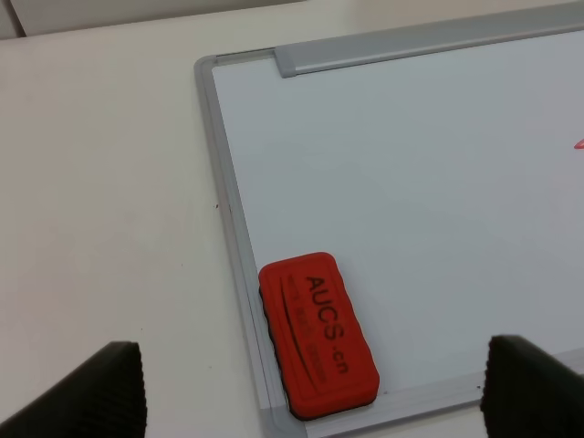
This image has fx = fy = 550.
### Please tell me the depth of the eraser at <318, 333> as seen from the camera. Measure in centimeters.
35.8 centimeters

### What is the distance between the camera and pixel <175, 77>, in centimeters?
54.0 centimeters

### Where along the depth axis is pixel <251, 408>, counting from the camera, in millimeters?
336 millimeters

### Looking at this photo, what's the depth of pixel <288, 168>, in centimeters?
46.6 centimeters

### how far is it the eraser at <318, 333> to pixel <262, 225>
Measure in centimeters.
10.4 centimeters

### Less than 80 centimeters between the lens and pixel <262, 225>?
yes

